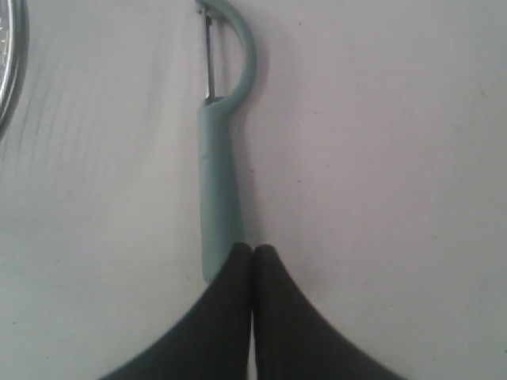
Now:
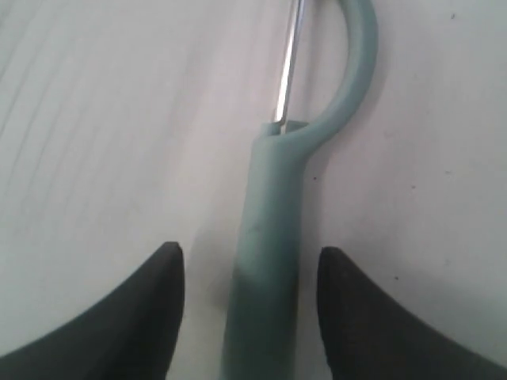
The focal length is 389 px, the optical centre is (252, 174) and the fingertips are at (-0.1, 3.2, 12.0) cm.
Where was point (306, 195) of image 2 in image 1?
[236, 139]
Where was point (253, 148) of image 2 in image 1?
[197, 115]
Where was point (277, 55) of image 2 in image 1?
[201, 63]
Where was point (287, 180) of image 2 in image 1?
[220, 128]
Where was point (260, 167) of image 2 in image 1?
[203, 123]
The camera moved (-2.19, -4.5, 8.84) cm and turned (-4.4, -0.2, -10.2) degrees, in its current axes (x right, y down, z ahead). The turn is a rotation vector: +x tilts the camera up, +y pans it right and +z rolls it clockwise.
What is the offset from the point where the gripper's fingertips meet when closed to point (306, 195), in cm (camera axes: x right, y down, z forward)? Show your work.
In image 1: (236, 139)
Lens distortion: small
Corrected for the turn = (236, 139) rotated by (4.4, 0.2, 10.2) degrees = (246, 107)
Disparity in y = 107 - 195 = -88 px
Pixels from centre = 107 - 174 = -67 px
Depth = (focal length * move down - pixels from centre * move ahead) / disparity = (389 * (-4.5) - (-67) * 8.84) / (-88) = (-1750.5 - (-592.28)) / (-88) = -1158.22 / (-88) = 13.2 cm
Right of the camera = (x - centre x) * depth / focal length = (306 - 252) * 13.2 / 389 = 1.8 cm
Down from the camera = (y - centre y) * depth / focal length = (195 - 174) * 13.2 / 389 = 0.7 cm
Offset = (right, down, depth) - fingertips = (1.8, 0.7, 13.2) - (-0.1, 3.2, 12.0) = (1.9, -2.5, 1.2) cm
Would closing now pinch that exact spot? no
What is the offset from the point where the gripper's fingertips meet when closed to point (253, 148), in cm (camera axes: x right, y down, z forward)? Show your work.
In image 1: (197, 115)
Lens distortion: small
Corrected for the turn = (197, 115) rotated by (4.4, 0.2, 10.2) degrees = (212, 75)
Disparity in y = 75 - 148 = -73 px
Pixels from centre = 75 - 174 = -99 px
Depth = (focal length * move down - pixels from centre * move ahead) / disparity = (389 * (-4.5) - (-99) * 8.84) / (-73) = (-1750.5 - (-875.16)) / (-73) = -875.34 / (-73) = 12.0 cm
Right of the camera = (x - centre x) * depth / focal length = (253 - 252) * 12.0 / 389 = 0.0 cm
Down from the camera = (y - centre y) * depth / focal length = (148 - 174) * 12.0 / 389 = -0.8 cm
Offset = (right, down, depth) - fingertips = (0.0, -0.8, 12.0) - (-0.1, 3.2, 12.0) = (0.1, -4.0, 0.0) cm
Would closing now pinch that exact spot? no
